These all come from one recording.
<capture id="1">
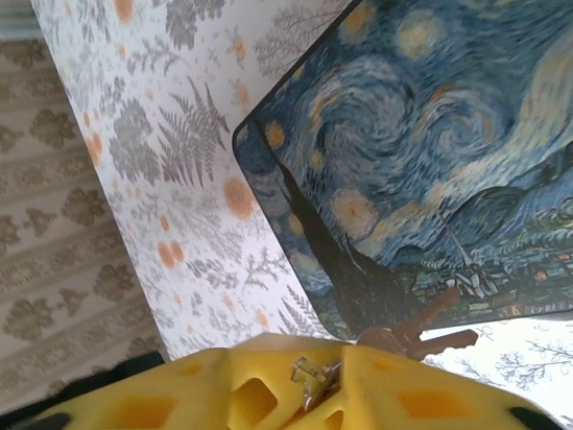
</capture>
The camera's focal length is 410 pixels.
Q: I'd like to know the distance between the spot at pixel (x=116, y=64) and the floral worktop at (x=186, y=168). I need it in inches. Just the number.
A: 6.3
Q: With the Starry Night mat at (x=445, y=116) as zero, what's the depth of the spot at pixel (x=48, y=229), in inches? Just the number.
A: 20.5
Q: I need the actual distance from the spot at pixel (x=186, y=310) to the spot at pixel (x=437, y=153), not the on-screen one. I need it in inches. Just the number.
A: 19.0
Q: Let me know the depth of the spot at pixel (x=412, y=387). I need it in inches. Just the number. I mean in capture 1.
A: 2.8
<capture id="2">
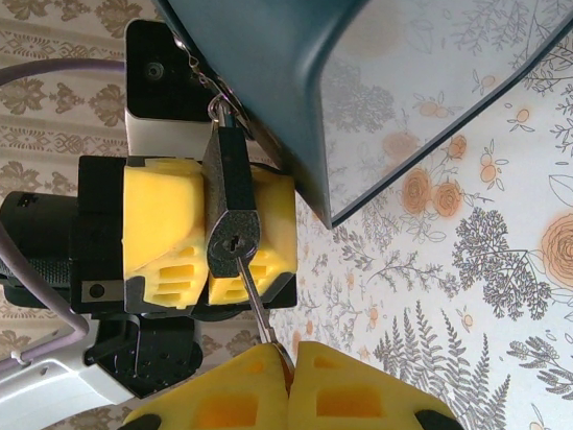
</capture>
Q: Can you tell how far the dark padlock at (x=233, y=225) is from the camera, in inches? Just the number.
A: 3.9
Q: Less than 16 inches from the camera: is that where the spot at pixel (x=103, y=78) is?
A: No
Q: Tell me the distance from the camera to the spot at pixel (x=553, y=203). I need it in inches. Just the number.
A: 9.1
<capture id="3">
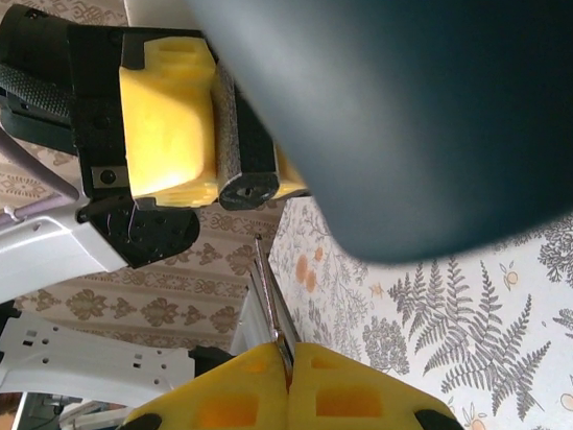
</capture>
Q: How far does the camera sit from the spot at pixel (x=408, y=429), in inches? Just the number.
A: 2.3
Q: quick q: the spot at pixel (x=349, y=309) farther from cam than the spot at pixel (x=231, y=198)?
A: Yes
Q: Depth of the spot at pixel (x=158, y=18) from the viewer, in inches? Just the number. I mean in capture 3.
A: 6.1
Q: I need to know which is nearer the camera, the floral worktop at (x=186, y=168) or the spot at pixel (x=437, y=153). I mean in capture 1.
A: spot at pixel (x=437, y=153)
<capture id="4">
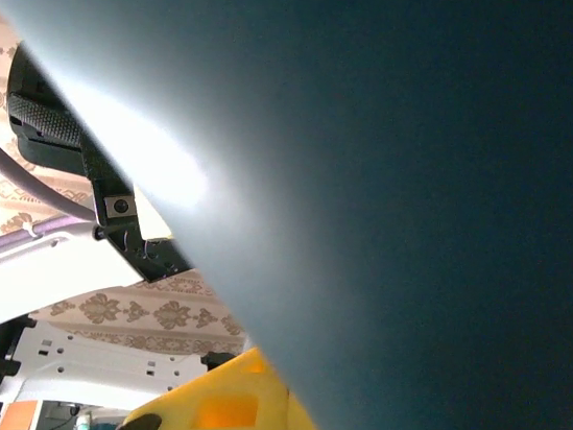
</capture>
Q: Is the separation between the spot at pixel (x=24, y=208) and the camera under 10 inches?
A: No
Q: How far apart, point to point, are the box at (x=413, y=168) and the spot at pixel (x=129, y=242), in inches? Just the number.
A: 10.3
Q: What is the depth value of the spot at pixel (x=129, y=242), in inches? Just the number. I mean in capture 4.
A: 10.7
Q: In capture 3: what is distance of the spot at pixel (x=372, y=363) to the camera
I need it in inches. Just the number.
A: 15.1
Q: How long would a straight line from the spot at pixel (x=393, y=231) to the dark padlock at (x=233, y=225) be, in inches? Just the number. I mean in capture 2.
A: 11.9
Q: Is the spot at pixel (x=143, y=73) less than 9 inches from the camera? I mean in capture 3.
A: Yes
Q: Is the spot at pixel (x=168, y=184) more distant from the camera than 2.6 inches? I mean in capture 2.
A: Yes
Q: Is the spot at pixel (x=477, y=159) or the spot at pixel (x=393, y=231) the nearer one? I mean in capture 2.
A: spot at pixel (x=477, y=159)
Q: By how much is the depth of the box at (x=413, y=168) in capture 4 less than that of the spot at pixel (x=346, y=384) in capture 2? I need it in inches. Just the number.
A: 1.4
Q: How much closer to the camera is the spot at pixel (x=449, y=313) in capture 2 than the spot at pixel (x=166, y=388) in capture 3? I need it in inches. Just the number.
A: 5.5
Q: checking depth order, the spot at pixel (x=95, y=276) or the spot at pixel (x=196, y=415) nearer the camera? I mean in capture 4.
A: spot at pixel (x=196, y=415)
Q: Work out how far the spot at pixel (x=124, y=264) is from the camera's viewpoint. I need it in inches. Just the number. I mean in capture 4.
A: 11.1
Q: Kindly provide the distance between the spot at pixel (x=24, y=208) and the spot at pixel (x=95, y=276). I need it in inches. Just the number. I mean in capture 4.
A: 19.2
